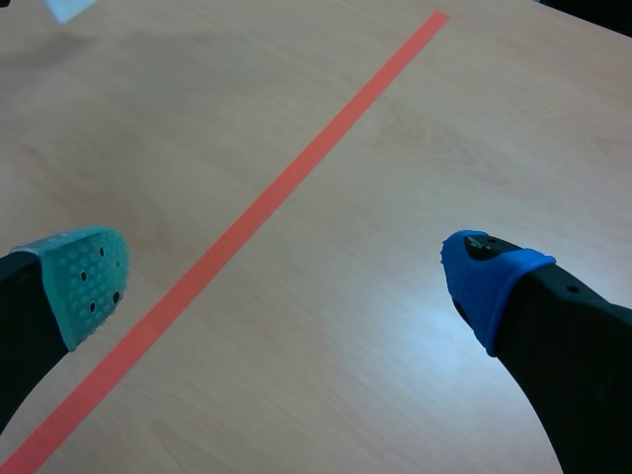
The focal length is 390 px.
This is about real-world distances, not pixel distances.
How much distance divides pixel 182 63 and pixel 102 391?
0.34 metres

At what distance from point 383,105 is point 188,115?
0.20 metres

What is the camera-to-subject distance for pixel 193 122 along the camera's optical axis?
1.267 ft

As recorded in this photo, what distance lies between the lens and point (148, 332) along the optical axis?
28.8cm

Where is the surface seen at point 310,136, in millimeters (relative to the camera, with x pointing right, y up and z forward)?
(-11, 97, 381)

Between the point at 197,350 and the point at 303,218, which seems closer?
the point at 197,350

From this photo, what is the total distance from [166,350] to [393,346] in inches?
6.59

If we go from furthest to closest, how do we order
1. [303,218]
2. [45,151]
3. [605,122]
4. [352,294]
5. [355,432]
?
[605,122] → [45,151] → [303,218] → [352,294] → [355,432]

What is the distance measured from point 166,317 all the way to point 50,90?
0.968ft

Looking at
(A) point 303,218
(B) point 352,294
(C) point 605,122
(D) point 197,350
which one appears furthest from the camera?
(C) point 605,122

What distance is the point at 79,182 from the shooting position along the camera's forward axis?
1.148 ft

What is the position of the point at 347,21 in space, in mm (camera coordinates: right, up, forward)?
(31, 262, 470)

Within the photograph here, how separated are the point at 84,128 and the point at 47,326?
14.50 inches

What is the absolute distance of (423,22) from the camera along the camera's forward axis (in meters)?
0.47

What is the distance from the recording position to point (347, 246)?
1.066 feet

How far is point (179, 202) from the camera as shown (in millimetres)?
342

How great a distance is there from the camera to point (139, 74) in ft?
1.37

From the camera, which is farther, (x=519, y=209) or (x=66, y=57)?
(x=66, y=57)

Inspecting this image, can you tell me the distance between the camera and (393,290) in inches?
12.07

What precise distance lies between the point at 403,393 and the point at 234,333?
130 millimetres

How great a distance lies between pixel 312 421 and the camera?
0.26 metres

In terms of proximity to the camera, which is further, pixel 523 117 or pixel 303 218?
pixel 523 117

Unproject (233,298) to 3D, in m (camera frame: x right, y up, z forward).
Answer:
(-0.069, -0.050, 0.302)
